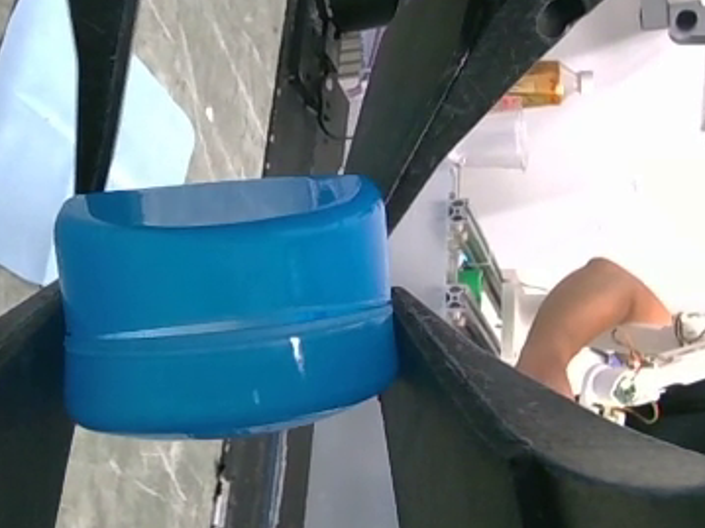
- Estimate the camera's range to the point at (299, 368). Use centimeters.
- about 10.2 centimeters
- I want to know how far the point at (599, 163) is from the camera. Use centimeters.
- about 147.4 centimeters
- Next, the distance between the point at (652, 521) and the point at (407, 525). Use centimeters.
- about 8.0 centimeters
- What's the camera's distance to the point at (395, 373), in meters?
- about 0.121 meters
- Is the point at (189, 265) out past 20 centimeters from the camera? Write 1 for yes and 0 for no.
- 0
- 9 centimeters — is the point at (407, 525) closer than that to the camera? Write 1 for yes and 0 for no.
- 0
